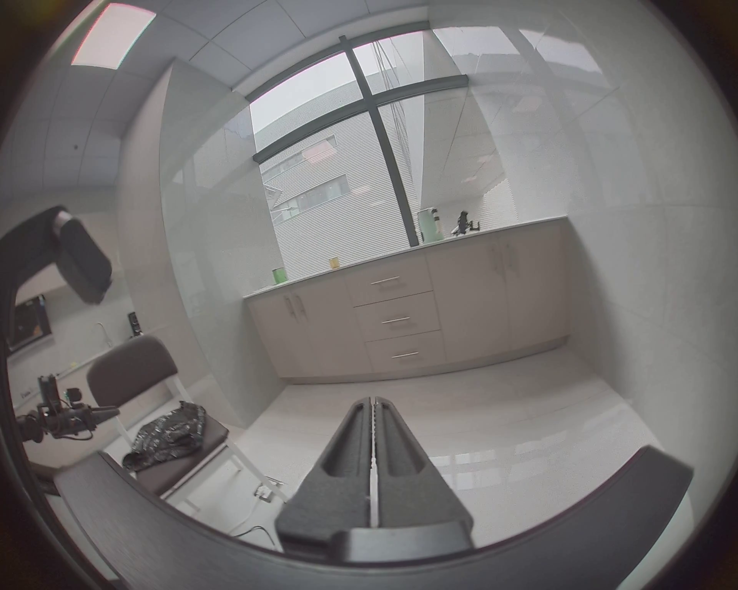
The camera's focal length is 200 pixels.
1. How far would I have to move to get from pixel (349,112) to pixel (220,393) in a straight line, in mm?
Pixel (220,393) lies at a distance from pixel (349,112) of about 2260 mm.
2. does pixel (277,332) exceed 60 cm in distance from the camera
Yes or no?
yes
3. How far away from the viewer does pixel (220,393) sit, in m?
From the lens, pixel (220,393) is about 0.965 m away.
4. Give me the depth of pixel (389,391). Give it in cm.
Looking through the camera, pixel (389,391) is about 113.9 cm away.
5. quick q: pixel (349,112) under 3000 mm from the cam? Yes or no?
yes
